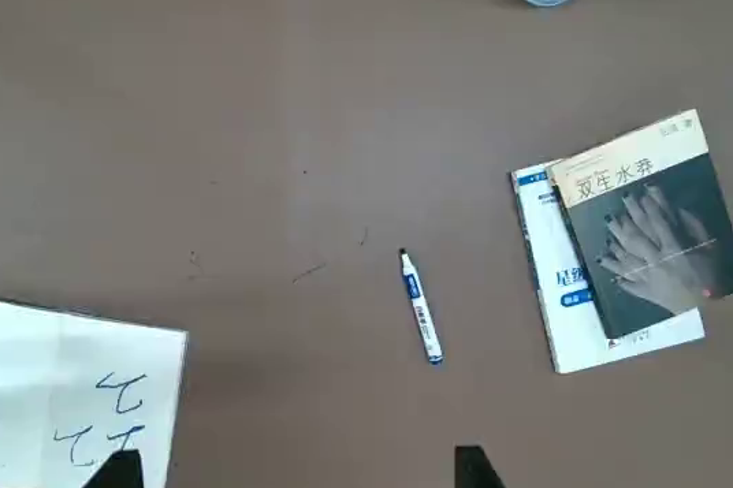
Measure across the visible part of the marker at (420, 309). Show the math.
Real size ≈ 13.7 cm
Edge pixels: (402, 249), (438, 364)
Size in pixels = √((438 − 402)² + (364 − 249)²) = 121 px
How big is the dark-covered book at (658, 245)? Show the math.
Real size ≈ 20.8 cm
Edge pixels: (621, 137), (682, 312)
Size in pixels = √((682 − 621)² + (312 − 137)²) = 185 px
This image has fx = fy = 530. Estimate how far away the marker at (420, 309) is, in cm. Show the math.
Distance from the camera = focal length × real size ÷ size in pixels = 530 × 13.7 ÷ 121 = 60.0 cm
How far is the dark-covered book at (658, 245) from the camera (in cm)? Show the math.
Distance from the camera = focal length × real size ÷ size in pixels = 530 × 20.8 ÷ 185 = 59.6 cm
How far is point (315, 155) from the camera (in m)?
0.590
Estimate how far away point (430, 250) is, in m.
0.601
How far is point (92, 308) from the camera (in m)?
0.599
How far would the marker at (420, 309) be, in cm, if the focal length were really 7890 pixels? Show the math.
Distance from the camera = focal length × real size ÷ size in pixels = 7890 × 13.7 ÷ 121 = 893.3 cm
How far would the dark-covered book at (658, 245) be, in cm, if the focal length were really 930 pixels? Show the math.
Distance from the camera = focal length × real size ÷ size in pixels = 930 × 20.8 ÷ 185 = 104.6 cm
